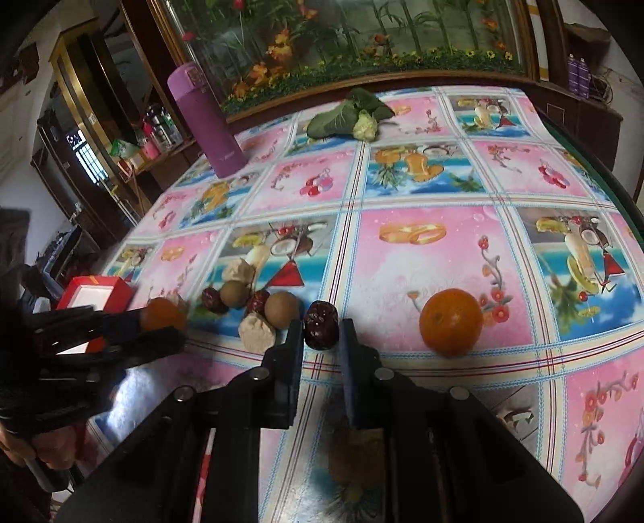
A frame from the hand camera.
The z-distance from the camera to the spot at x=446, y=144 is 26.4 centimeters.
In this image, the depth of the spot at x=234, y=149 is roughly 38.3 centimeters.
Between the spot at x=335, y=216 and the spot at x=293, y=331, the more distant from the lens is the spot at x=335, y=216.
Going straight from the spot at x=461, y=328 to the spot at x=293, y=331 covers 7.9 centimeters.
Of the spot at x=497, y=357 and the spot at x=499, y=256, the one in front from the camera's view is the spot at x=497, y=357.
